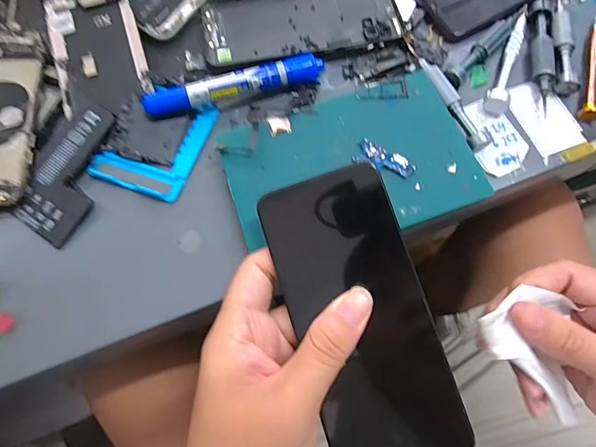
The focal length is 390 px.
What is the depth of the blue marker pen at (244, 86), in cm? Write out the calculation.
Edge pixels: (143, 108), (324, 64)
Physical size across the view ≈ 14.1 cm
Apparent size = √((324 − 143)² + (108 − 64)²) = 186 px
Depth = focal length × physical size ÷ apparent size = 390 × 14.1 ÷ 186 = 29.6 cm
